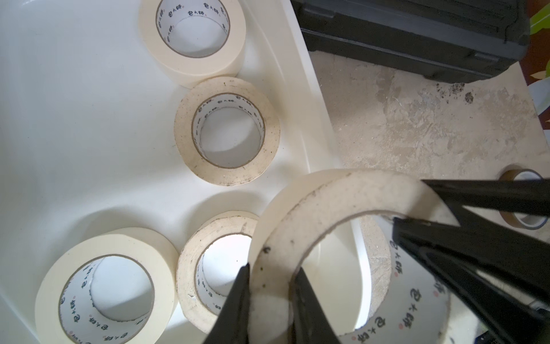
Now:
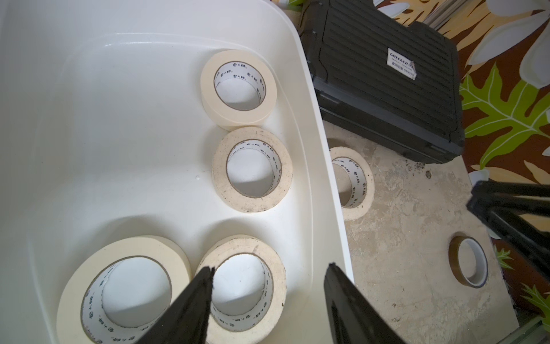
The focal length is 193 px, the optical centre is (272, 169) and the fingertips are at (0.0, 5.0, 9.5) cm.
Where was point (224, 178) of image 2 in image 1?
[192, 151]
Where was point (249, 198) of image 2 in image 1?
[227, 169]
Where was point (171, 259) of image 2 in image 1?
[145, 253]
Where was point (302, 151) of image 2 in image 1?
[287, 97]
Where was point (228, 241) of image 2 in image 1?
[210, 224]
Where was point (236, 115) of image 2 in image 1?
[196, 65]
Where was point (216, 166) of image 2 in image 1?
[179, 137]
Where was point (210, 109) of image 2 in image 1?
[161, 64]
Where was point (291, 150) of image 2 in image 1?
[275, 99]
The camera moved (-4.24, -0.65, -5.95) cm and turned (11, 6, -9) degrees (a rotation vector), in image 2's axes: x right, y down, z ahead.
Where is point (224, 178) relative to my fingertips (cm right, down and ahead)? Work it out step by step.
Match in image 1: (192, 151)
Lens distortion: small
With the camera's turn undone = (192, 151) rotated by (-11, -6, 9) degrees = (169, 174)
Shift in x = 169 − 224 = -55 px
Pixels from centre = 169 − 272 = -103 px
Depth = (focal length × move right − pixels from centre × move ahead) ÷ shift = (193 × (-4.24) − (-103) × (-5.95)) ÷ (-55) = (-818.32 − 612.85) ÷ (-55) = -1431.17 ÷ (-55) = 26.0 cm
Right of the camera = (x − centre x) × depth ÷ focal length = (224 − 272) × 26.0 ÷ 193 = -6.5 cm
Down from the camera = (y − centre y) × depth ÷ focal length = (178 − 169) × 26.0 ÷ 193 = 1.2 cm
Offset = (right, down, depth) − fingertips = (-6.5, 1.2, 26.0) − (0.0, 5.0, 9.5) = (-6.5, -3.8, 16.5) cm
Would the fingertips close on that exact spot? no
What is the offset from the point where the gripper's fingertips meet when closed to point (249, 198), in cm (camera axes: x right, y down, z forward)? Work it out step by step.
Match in image 1: (227, 169)
Lens distortion: small
With the camera's turn undone = (227, 169) rotated by (-11, -6, 9) degrees = (202, 198)
Shift in x = 202 − 249 = -47 px
Pixels from centre = 202 − 272 = -70 px
Depth = (focal length × move right − pixels from centre × move ahead) ÷ shift = (193 × (-4.24) − (-70) × (-5.95)) ÷ (-47) = (-818.32 − 416.5) ÷ (-47) = -1234.82 ÷ (-47) = 26.3 cm
Right of the camera ≈ -3.2 cm
Down from the camera ≈ 3.7 cm
Offset = (right, down, depth) − fingertips = (-3.2, 3.7, 26.3) − (0.0, 5.0, 9.5) = (-3.2, -1.3, 16.8) cm
Would the fingertips close on that exact spot? no
